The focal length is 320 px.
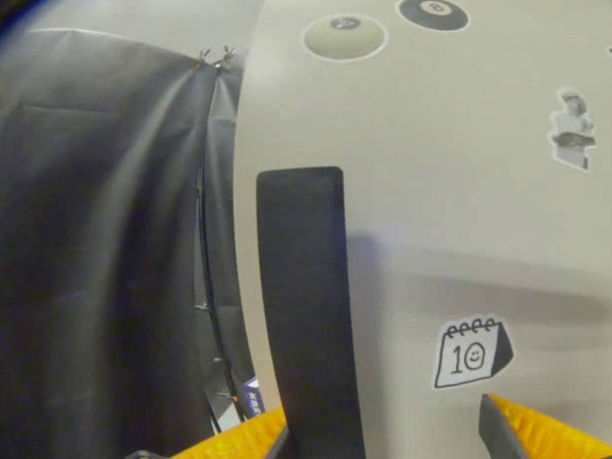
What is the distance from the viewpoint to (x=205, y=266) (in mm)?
885

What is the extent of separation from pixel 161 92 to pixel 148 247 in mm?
527

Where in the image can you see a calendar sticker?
(471, 353)

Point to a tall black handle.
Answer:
(309, 315)

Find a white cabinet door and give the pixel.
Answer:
(469, 236)

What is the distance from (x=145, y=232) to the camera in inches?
31.86

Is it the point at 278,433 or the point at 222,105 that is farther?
the point at 222,105

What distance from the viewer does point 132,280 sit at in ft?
2.513

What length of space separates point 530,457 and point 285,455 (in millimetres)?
89

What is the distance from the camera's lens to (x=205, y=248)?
889 millimetres

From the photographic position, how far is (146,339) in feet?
2.495

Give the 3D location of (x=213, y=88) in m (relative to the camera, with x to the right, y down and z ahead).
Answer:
(-0.340, -0.539, 0.954)

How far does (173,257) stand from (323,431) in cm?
84.3

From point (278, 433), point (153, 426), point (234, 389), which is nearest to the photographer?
point (278, 433)

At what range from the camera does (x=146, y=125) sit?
808 mm

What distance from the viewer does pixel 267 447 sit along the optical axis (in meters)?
0.092

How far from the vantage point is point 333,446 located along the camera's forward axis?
0.102 meters

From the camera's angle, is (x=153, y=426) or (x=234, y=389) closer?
(x=153, y=426)

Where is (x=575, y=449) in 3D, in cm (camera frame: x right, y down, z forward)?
(8.3, 8.2, 5.2)

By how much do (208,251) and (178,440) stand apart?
65.5 centimetres
